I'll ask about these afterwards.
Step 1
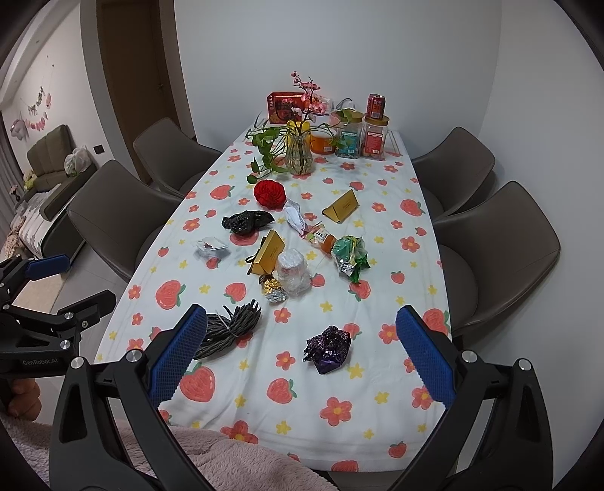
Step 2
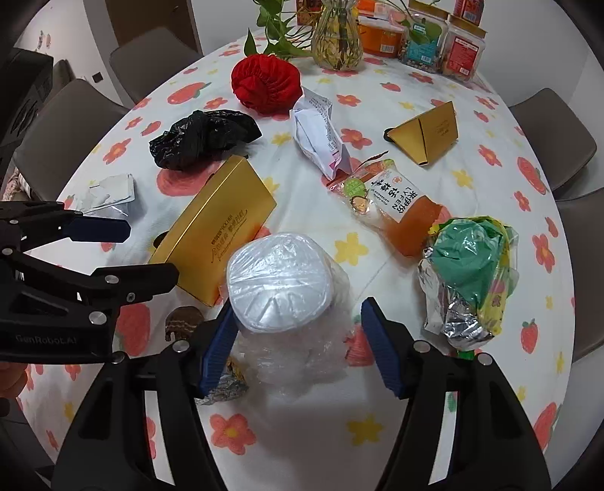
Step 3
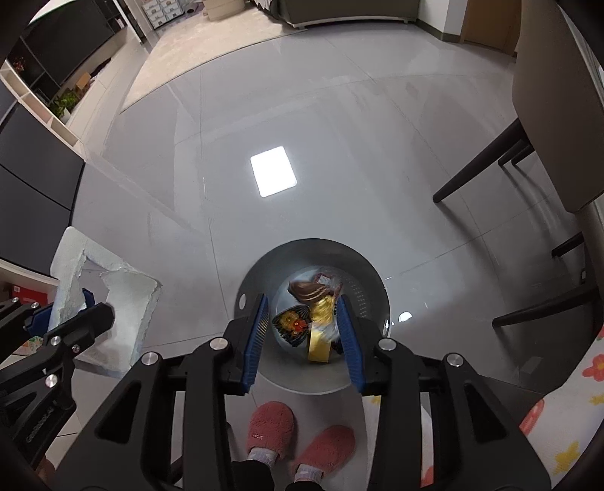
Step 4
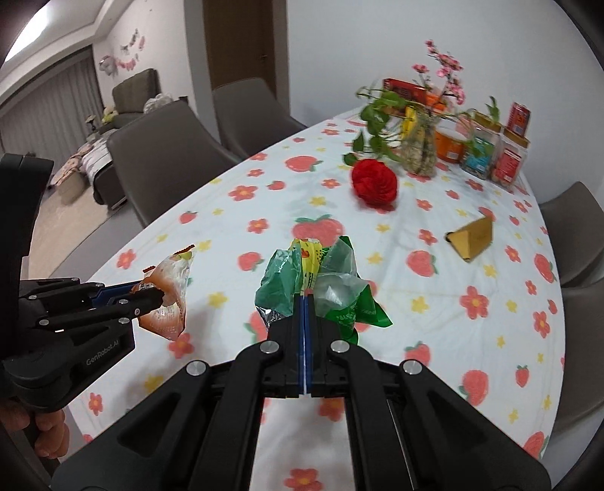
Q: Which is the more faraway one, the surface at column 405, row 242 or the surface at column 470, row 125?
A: the surface at column 470, row 125
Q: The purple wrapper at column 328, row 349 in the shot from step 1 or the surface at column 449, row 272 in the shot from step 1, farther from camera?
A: the surface at column 449, row 272 in the shot from step 1
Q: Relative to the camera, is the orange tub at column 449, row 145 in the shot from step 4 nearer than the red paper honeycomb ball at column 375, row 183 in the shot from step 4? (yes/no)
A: no
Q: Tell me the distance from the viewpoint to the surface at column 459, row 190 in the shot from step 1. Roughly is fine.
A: 89 cm
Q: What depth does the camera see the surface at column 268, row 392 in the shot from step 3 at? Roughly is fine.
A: 51 cm
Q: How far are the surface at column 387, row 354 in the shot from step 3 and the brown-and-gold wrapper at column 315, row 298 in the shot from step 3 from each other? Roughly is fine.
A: 44 cm
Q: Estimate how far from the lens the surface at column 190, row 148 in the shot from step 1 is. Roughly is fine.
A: 124 cm
